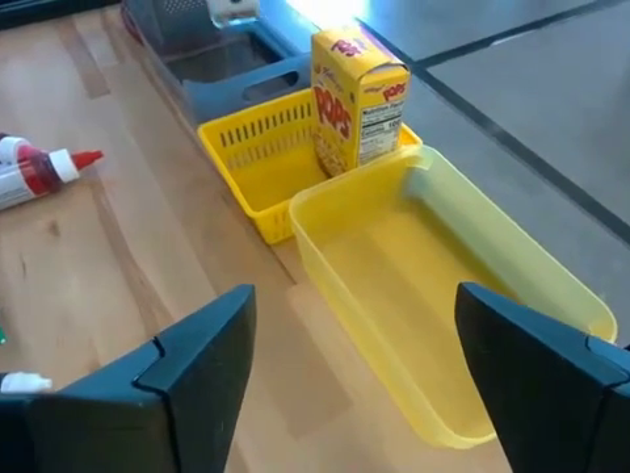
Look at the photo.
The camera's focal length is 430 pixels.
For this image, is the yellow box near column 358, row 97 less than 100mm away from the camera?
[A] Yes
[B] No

[B] No

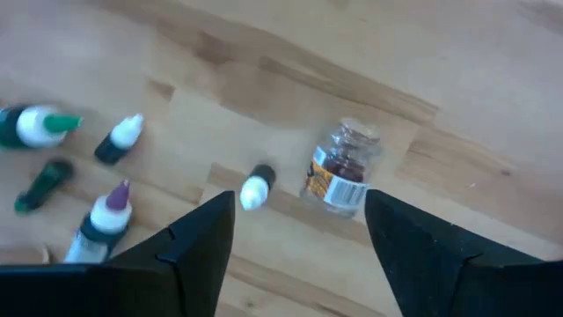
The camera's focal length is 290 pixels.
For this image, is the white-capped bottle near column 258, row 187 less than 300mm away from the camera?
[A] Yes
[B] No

[A] Yes

